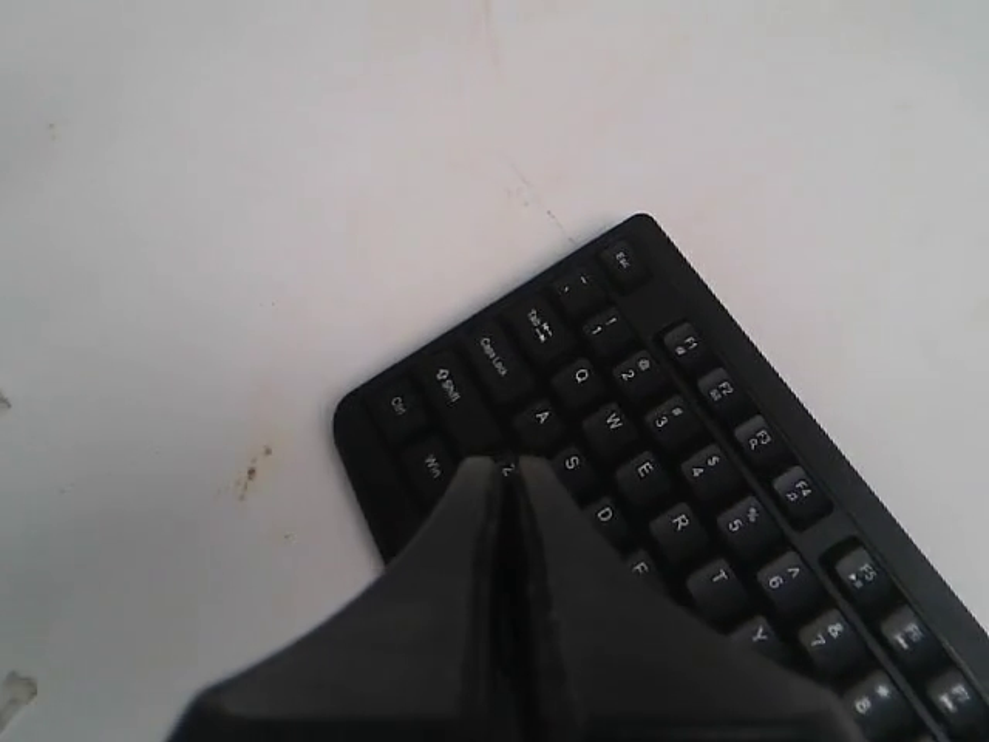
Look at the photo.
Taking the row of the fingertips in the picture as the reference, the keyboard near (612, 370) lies above it.
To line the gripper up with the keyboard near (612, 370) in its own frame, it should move 1.6 in right and 1.0 in down.
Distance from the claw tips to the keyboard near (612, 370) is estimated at 5.7 in.
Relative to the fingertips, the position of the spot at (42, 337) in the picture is higher.
